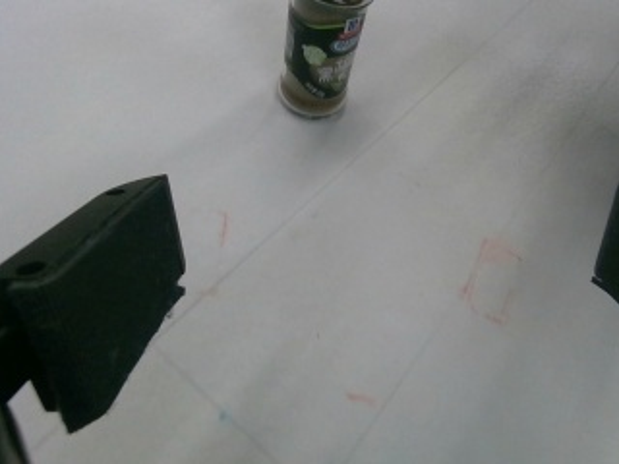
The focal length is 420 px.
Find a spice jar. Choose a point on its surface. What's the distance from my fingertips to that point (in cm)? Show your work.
Where the fingertips would meet: pixel (382, 214), depth: about 10.8 cm
Spice jar: pixel (325, 29), depth: about 19.3 cm
Ahead = object depth - fingertip depth = 19.3 - 10.8 = 8.5 cm
Right of the fingertips: about -2.2 cm
Down from the fingertips: about -8.9 cm
Total distance = sqrt(ahead^2 + right^2 + down^2) = sqrt(8.5^2 + (-2.2)^2 + (-8.9)^2) = 12.5 cm
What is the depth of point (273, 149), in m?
0.232
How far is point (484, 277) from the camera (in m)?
0.224
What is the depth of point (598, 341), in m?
0.223
